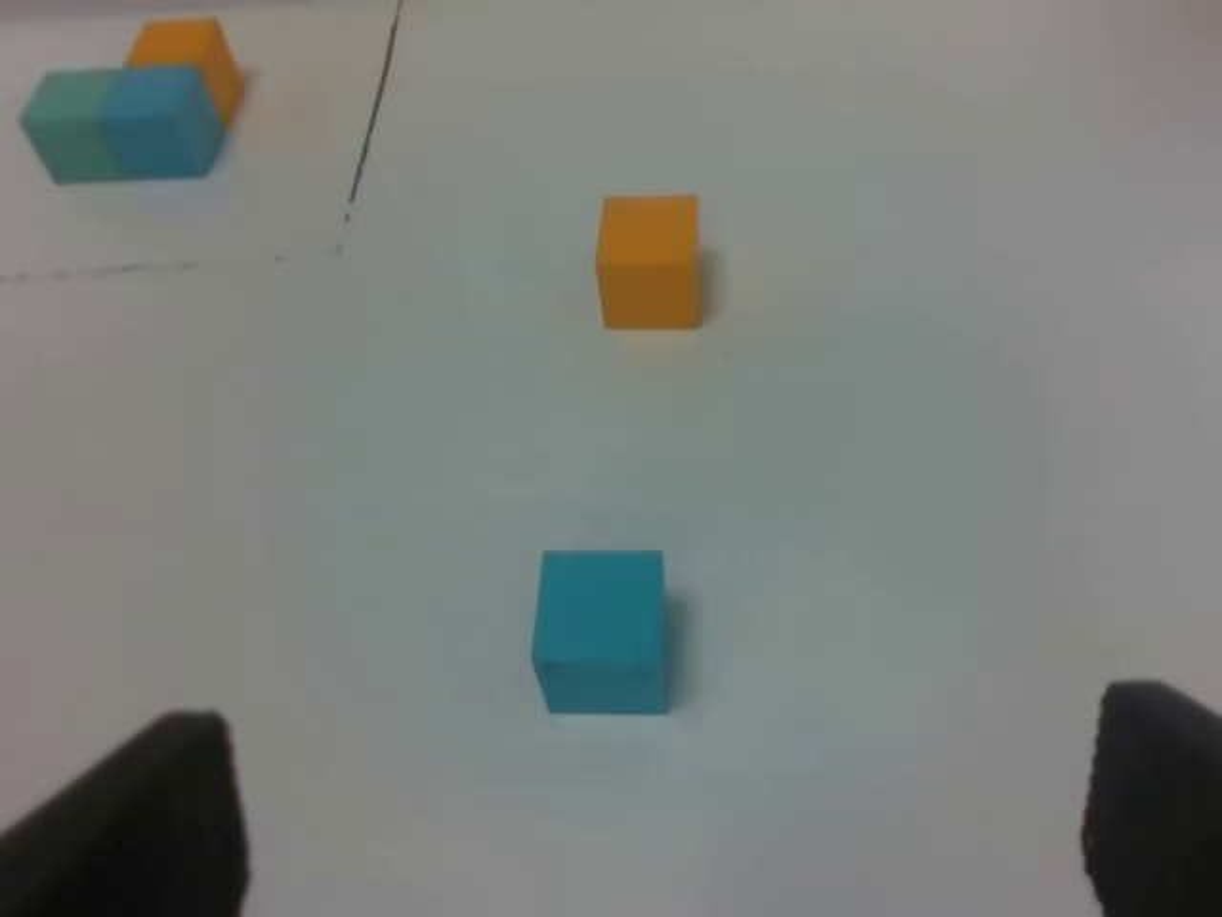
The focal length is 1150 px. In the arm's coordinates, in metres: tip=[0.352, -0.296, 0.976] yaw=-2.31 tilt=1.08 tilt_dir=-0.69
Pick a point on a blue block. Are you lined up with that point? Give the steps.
Blue block: pixel (602, 633)
Where the gripper would land if lowered straight down: below the image
Gap right in the image ≈ -0.023 m
Gap up in the image ≈ 0.136 m
Image right, in the arm's axes = (cos(yaw), sin(yaw)) = (cos(-2.31), sin(-2.31)) = (-0.674, -0.739)
Image up, in the arm's axes = (-sin(yaw), cos(yaw)) = (0.739, -0.674)
Move = gap right × image right + gap up × image up = -0.023 × (-0.674, -0.739) + 0.136 × (0.739, -0.674) = (0.116, -0.075) m
Goal = tip + move = (0.352, -0.296) + (0.116, -0.075) = (0.468, -0.371) m
Distance to move = √(0.116² + (-0.075)²) = 0.138 m
Lined up (within 0.02 m)? 0.138 ≥ 0.02, so no
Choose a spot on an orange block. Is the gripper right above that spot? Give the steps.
Orange block: pixel (650, 260)
Where the gripper would land if lowered straight down: below the image
Gap right in the image ≈ -0.003 m
Gap up in the image ≈ 0.313 m
Image right, in the arm's axes = (cos(yaw), sin(yaw)) = (cos(-2.31), sin(-2.31)) = (-0.674, -0.739)
Image up, in the arm's axes = (-sin(yaw), cos(yaw)) = (0.739, -0.674)
Move = gap right × image right + gap up × image up = -0.003 × (-0.674, -0.739) + 0.313 × (0.739, -0.674) = (0.233, -0.209) m
Goal = tip + move = (0.352, -0.296) + (0.233, -0.209) = (0.585, -0.505) m
Distance to move = √(0.233² + (-0.209)²) = 0.313 m
Lined up (within 0.02 m)? 0.313 ≥ 0.02, so no
